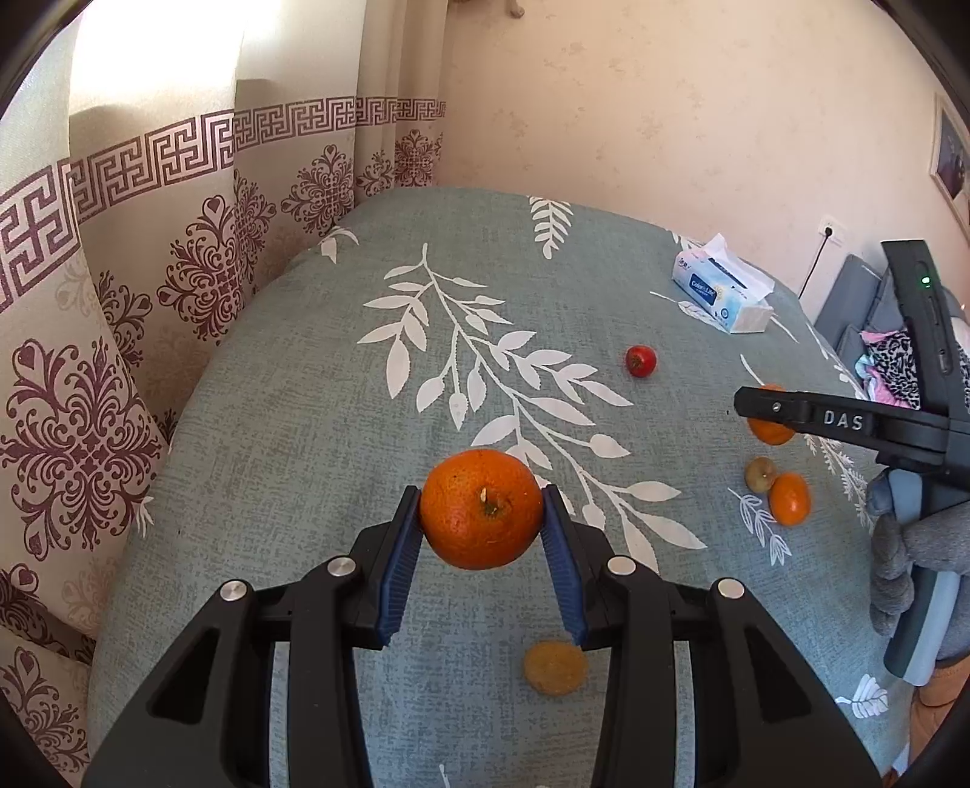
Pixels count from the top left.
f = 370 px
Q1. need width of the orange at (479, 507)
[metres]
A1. 0.037

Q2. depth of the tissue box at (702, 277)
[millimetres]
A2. 388

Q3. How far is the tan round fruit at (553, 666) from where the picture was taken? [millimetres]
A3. 124

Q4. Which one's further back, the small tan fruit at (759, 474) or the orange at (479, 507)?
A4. small tan fruit

